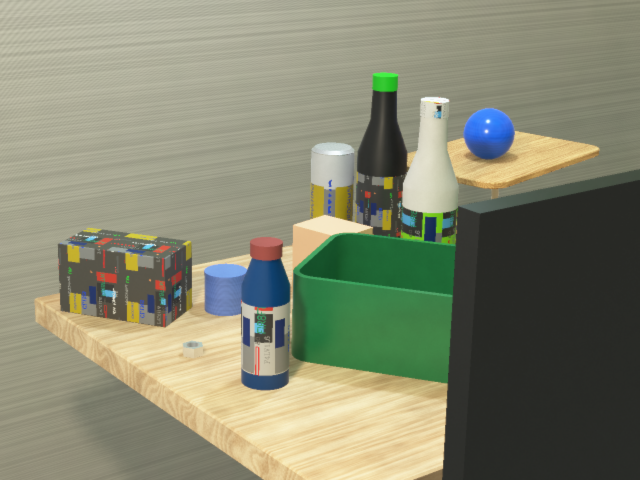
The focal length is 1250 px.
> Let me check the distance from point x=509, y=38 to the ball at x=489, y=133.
0.75 m
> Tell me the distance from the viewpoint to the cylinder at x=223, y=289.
1.34 m
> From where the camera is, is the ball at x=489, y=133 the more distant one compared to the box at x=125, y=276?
yes
